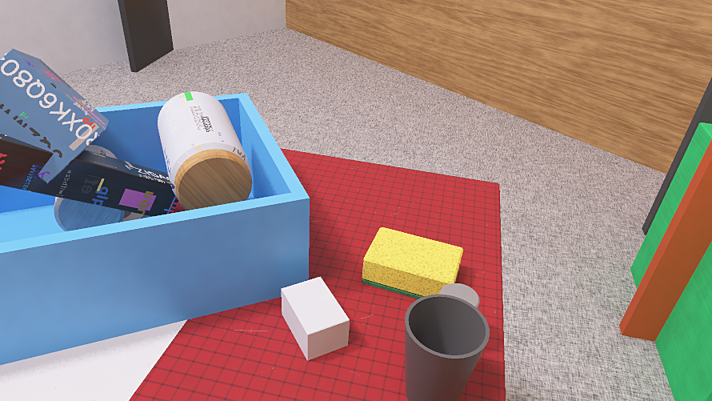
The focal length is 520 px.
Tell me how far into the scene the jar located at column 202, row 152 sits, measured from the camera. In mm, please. About 486 mm.
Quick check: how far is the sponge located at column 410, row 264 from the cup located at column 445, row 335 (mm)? About 107 mm, straight-line.
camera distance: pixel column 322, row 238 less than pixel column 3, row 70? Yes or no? no
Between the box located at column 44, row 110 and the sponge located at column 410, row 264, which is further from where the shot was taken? It's the sponge.
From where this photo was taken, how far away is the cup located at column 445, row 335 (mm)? The camera is 460 mm from the cup located at column 445, row 335.
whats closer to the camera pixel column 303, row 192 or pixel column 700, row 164 Should be pixel column 303, row 192.
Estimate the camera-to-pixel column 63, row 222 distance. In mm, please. Approximately 535 mm.
